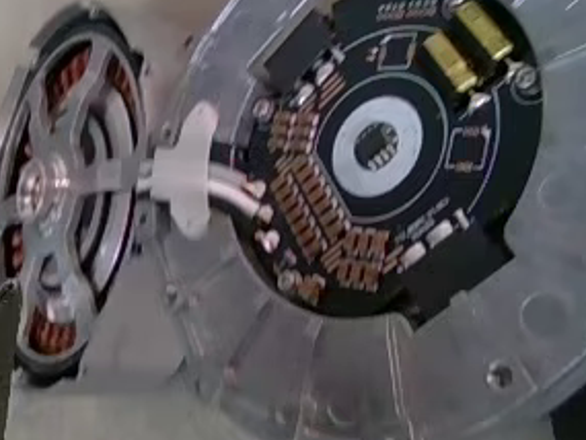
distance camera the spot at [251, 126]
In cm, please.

12.1

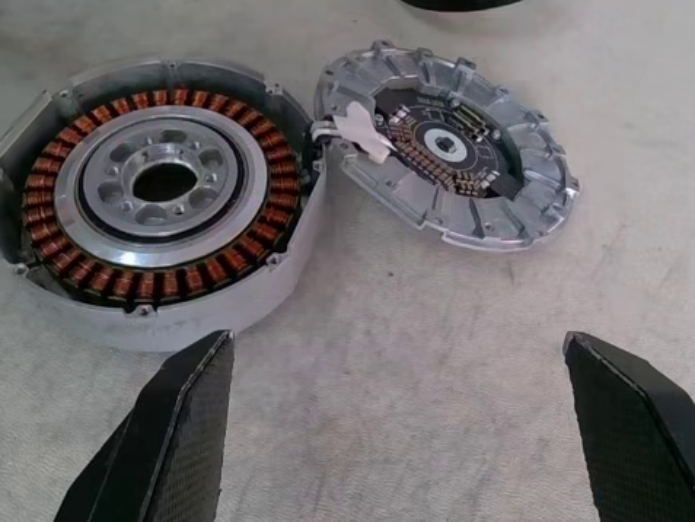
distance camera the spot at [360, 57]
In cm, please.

19.6

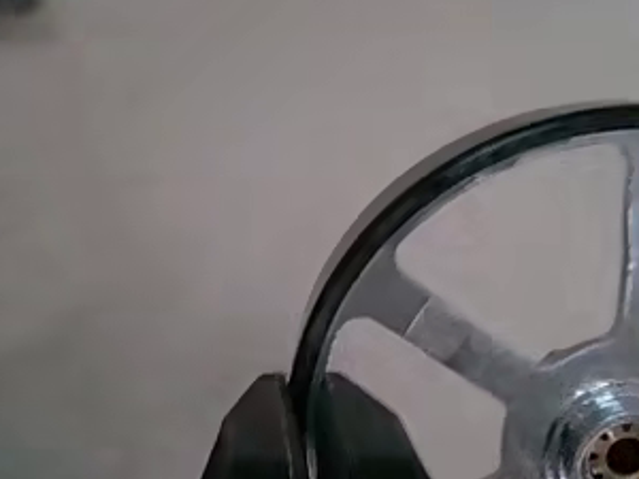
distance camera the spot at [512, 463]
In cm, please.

9.7

